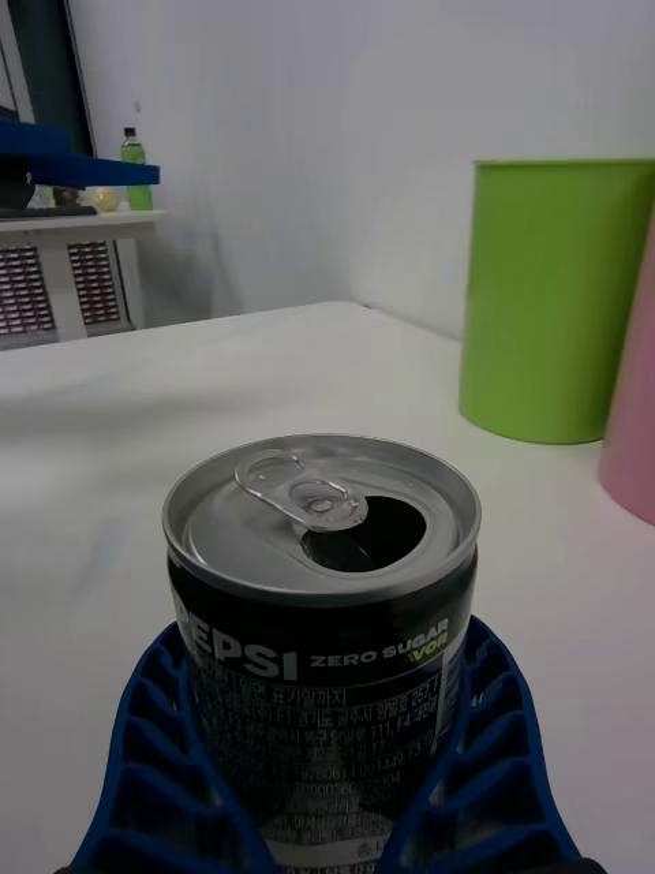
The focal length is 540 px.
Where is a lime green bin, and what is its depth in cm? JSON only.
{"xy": [553, 271], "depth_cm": 40.1}
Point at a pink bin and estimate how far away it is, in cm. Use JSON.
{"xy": [628, 454], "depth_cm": 36.8}
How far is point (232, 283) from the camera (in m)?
1.498
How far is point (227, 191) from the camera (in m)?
1.368
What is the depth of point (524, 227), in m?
0.400
